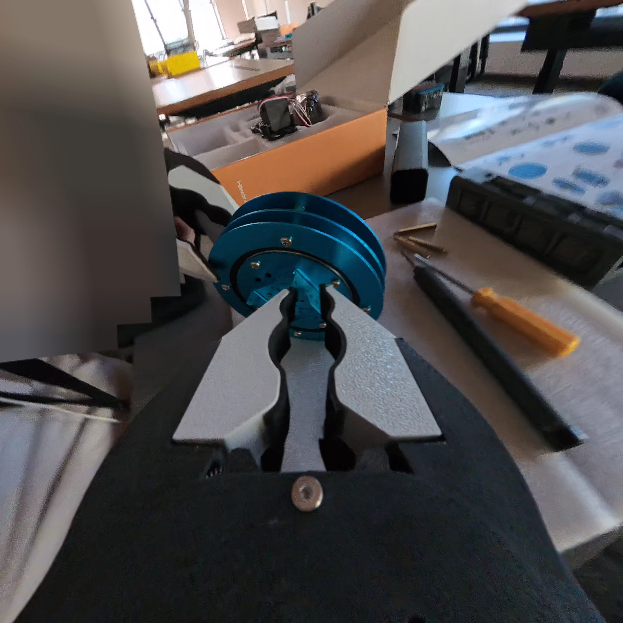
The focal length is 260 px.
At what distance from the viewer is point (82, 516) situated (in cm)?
5.1

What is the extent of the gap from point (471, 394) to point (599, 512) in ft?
0.24

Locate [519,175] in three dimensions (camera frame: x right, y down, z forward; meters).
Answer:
(0.267, -0.175, 0.336)

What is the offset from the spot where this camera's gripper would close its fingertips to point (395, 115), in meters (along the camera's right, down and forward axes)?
(0.194, -0.440, 0.450)

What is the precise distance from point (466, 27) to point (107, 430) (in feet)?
2.00

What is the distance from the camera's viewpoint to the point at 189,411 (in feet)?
0.23

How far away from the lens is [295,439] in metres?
0.18

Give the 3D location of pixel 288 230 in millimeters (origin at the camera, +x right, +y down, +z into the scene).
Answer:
(-12, -42, 137)

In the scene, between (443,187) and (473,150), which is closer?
(443,187)

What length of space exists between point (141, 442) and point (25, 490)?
16.4 cm

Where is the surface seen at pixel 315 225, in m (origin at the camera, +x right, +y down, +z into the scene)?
(0.002, -0.046, 0.139)

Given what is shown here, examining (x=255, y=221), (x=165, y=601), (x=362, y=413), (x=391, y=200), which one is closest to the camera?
(x=165, y=601)

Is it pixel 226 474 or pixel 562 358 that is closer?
pixel 226 474

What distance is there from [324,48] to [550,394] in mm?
727

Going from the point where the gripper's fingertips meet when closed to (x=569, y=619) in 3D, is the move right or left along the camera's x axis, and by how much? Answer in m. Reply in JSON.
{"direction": "right", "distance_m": 0.041}

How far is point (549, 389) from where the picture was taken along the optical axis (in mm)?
168

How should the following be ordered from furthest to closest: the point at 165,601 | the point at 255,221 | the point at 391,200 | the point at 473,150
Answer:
the point at 473,150
the point at 391,200
the point at 255,221
the point at 165,601

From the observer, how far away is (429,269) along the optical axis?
0.23 m

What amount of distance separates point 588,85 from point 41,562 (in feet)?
12.79

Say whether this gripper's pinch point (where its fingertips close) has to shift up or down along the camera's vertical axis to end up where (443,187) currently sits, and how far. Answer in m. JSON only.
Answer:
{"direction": "up", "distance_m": 0.156}

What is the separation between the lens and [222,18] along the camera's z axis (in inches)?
188.47

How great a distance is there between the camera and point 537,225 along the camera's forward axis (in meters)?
0.23

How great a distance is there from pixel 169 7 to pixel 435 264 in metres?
7.09

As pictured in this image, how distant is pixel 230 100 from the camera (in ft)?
3.84

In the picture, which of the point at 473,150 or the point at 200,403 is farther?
the point at 473,150

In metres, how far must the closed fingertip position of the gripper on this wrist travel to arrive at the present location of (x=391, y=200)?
0.27

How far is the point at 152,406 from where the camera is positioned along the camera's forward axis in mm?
71
